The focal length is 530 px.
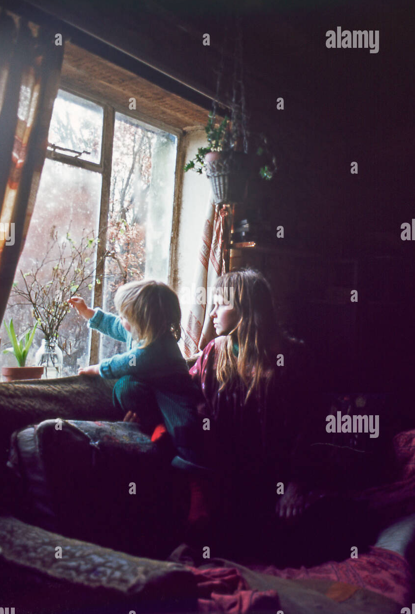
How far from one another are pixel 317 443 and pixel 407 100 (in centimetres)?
298

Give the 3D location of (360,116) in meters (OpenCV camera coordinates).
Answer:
(1.22, -1.52, 4.21)

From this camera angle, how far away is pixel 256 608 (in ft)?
4.88

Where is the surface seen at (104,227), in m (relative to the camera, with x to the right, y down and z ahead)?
(-0.62, -0.48, 3.17)

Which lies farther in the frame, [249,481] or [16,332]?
[16,332]

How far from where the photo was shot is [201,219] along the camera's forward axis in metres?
3.52

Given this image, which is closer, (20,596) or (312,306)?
(20,596)

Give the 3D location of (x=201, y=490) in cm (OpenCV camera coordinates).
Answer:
(-2, 72, 205)

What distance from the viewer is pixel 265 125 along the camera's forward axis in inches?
141

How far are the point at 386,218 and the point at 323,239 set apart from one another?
0.55m

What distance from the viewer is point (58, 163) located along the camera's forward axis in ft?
9.64

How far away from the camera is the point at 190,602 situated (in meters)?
1.39

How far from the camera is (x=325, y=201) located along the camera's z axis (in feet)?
13.5

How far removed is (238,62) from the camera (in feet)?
10.5

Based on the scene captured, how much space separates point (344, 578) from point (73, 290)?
2013 mm

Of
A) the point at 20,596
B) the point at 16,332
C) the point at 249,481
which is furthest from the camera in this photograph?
the point at 16,332

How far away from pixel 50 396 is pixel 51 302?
3.01 feet

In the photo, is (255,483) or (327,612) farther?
(255,483)

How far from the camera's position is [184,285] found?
11.6 ft

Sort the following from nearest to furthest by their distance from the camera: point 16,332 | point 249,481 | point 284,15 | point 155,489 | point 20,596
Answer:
point 20,596, point 155,489, point 249,481, point 16,332, point 284,15

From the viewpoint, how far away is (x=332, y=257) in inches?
160

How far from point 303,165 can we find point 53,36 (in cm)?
224

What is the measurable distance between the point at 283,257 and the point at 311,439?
1658 mm
